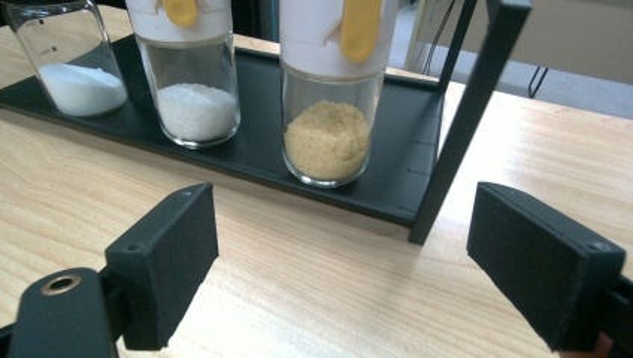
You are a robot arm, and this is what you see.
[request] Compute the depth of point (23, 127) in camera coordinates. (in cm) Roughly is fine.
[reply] 28 cm
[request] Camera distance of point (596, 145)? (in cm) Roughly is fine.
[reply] 29 cm
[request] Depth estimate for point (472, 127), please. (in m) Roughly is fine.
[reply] 0.14 m
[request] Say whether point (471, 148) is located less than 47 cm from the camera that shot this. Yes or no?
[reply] Yes
